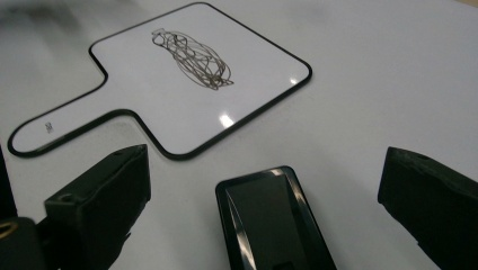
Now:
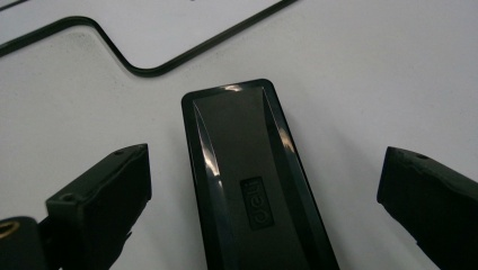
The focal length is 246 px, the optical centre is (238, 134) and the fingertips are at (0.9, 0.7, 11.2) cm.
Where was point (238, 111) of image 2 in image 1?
[265, 198]
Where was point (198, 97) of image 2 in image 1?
[230, 185]
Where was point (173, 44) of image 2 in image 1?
[201, 130]
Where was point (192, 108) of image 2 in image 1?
[225, 196]
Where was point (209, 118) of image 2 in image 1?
[240, 205]
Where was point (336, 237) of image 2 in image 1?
out of view
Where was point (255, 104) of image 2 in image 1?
[280, 190]
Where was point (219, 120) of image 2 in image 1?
[249, 207]
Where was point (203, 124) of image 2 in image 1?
[236, 211]
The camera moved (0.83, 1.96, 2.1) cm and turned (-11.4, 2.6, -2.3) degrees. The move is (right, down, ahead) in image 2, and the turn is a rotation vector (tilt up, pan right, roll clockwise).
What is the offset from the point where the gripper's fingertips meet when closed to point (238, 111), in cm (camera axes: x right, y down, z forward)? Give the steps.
Match in image 1: (265, 198)
Lens distortion: small
With the camera's turn undone = (265, 198) rotated by (11.4, -2.6, 2.3) degrees = (252, 148)
Disparity in y = 148 − 111 = 37 px
Pixels from centre = 148 − 134 = 14 px
Depth = (focal length × move down − pixels from centre × move ahead) / disparity = (246 × 1.96 − 14 × 2.1) / 37 = (482.16 − 29.4) / 37 = 452.76 / 37 = 12.2 cm
Right of the camera = (x − centre x) × depth / focal length = (238 − 238) × 12.2 / 246 = 0.0 cm
Down from the camera = (y − centre y) × depth / focal length = (111 − 134) × 12.2 / 246 = -1.1 cm
From the fingertips = (right, down, depth) − fingertips = (0.0, -1.1, 12.2) − (0.9, 0.7, 11.2) = (-0.9, -1.8, 1.0) cm
Between the fingers? maybe
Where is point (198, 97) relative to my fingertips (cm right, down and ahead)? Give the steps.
Match in image 1: (230, 185)
Lens distortion: small
With the camera's turn undone = (230, 185) rotated by (11.4, -2.6, 2.3) degrees = (218, 135)
Disparity in y = 135 − 97 = 38 px
Pixels from centre = 135 − 134 = 1 px
Depth = (focal length × move down − pixels from centre × move ahead) / disparity = (246 × 1.96 − 1 × 2.1) / 38 = (482.16 − 2.1) / 38 = 480.06 / 38 = 12.6 cm
Right of the camera = (x − centre x) × depth / focal length = (198 − 238) × 12.6 / 246 = -2.0 cm
Down from the camera = (y − centre y) × depth / focal length = (97 − 134) × 12.6 / 246 = -1.9 cm
From the fingertips = (right, down, depth) − fingertips = (-2.0, -1.9, 12.6) − (0.9, 0.7, 11.2) = (-2.9, -2.6, 1.4) cm
Between the fingers? no
